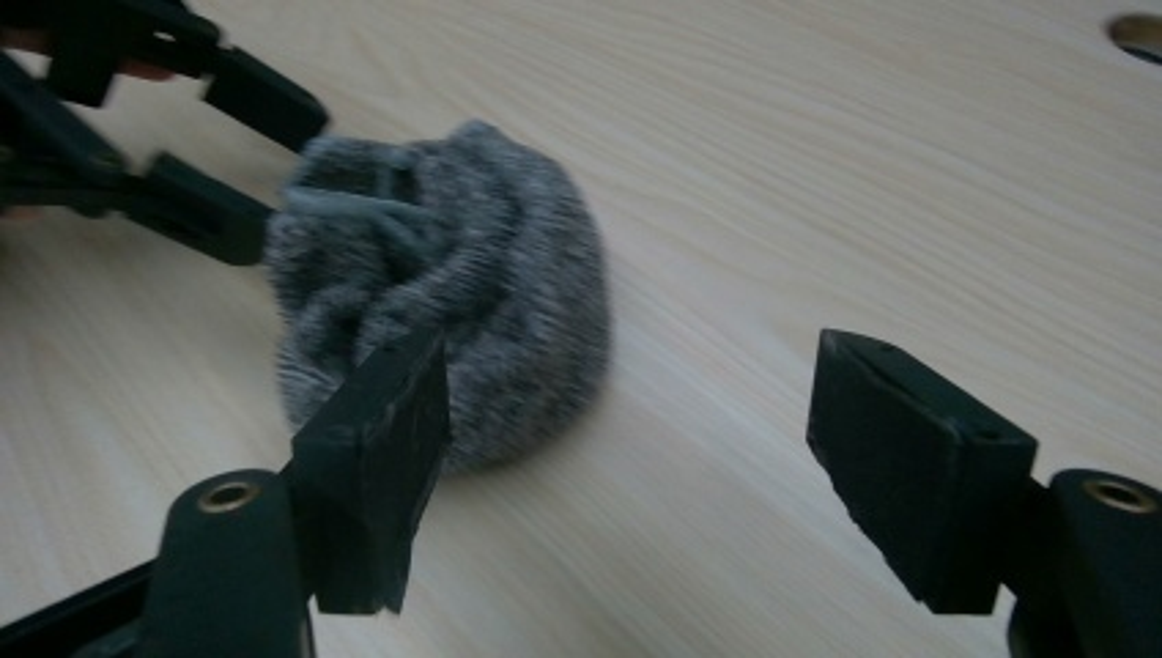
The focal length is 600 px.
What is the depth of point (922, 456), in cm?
7.4
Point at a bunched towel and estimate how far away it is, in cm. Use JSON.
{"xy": [442, 313], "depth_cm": 16.8}
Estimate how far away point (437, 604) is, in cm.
15.6
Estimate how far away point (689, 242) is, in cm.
22.5
